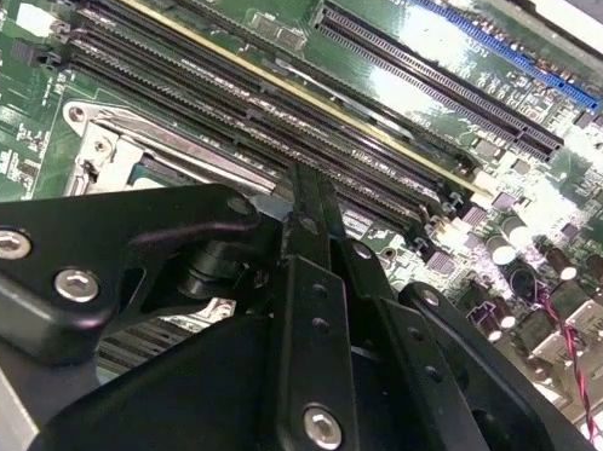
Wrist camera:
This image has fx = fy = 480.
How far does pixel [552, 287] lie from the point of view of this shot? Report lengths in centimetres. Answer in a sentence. The range from the camera to pixel [552, 287] is 20.0 cm.
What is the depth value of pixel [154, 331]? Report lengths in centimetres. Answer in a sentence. The depth at pixel [154, 331] is 21.0 cm.
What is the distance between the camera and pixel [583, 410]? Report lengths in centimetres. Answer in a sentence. From where the picture was taken, pixel [583, 410] is about 18.4 cm away.
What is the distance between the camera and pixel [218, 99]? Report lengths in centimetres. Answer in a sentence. From the viewpoint of this photo, pixel [218, 99] is 15.9 cm away.
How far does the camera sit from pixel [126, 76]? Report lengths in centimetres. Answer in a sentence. The camera sees pixel [126, 76] at a depth of 15.5 cm.
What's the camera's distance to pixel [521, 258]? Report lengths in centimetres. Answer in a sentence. Pixel [521, 258] sits 19.4 cm from the camera.
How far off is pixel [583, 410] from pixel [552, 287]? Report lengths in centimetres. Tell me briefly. Straight-line distance, pixel [552, 287] to pixel [583, 410]: 4.7 cm.
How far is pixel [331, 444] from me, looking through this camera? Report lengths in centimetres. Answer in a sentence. Pixel [331, 444] has a depth from the camera of 6.2 cm.
